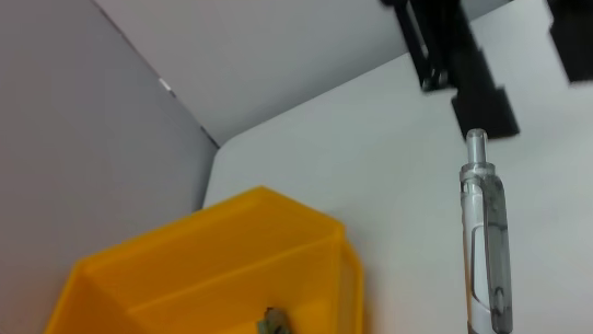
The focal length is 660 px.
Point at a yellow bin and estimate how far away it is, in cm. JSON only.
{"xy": [190, 298], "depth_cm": 55.4}
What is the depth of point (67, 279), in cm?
54.5
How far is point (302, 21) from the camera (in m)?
0.77
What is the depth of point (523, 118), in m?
0.57
